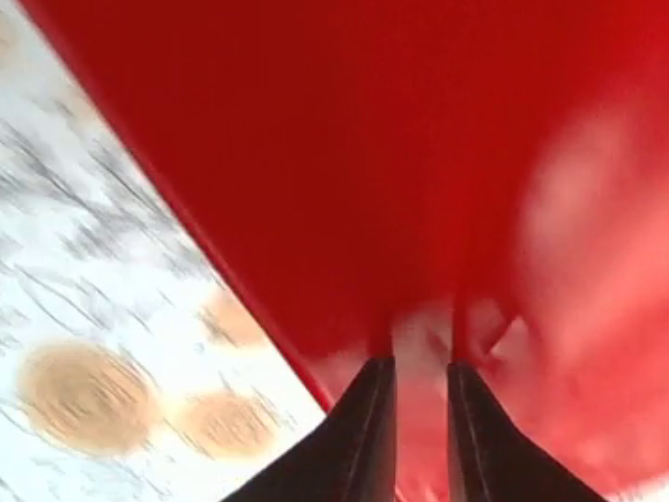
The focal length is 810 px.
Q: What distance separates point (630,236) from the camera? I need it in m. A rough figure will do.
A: About 0.13 m.
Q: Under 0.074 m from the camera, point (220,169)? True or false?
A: False.
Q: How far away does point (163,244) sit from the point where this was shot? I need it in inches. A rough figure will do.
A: About 9 in.
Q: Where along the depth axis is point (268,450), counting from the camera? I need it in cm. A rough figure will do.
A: About 25 cm.
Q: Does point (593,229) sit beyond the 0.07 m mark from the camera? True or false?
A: True.
